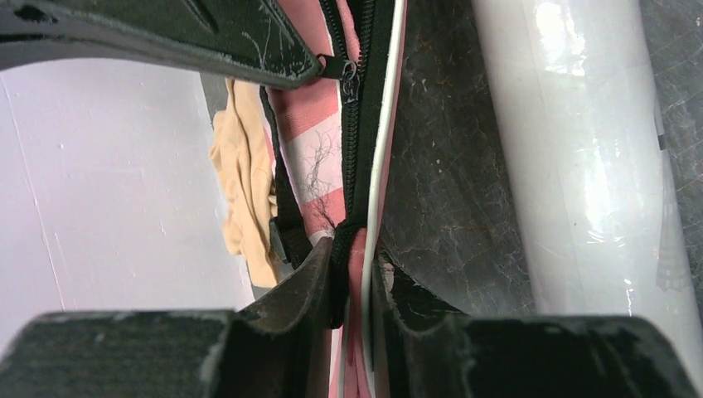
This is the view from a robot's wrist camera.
[request] what's the real distance the spot at [212, 225] to the pink cover at pixel [320, 149]
[reply] about 19.8 inches
[request] Relative to the camera, is the spot at [212, 225] nearer than the pink cover at pixel [320, 149]? Yes or no?
[reply] no
[request] How far away does the spot at [486, 124] sit from the point where this was shot?
[reply] about 9.4 inches
[request] Which is nearest the camera out of the spot at [160, 99] and the spot at [465, 58]?
[reply] the spot at [465, 58]
[request] What distance separates the spot at [199, 270] from the camera?
[reply] about 22.3 inches
[request] Can you tell how far the spot at [470, 253] is from the camera?
[reply] about 10.5 inches
[request] Quick one: depth of the spot at [452, 51]?
[reply] about 9.7 inches
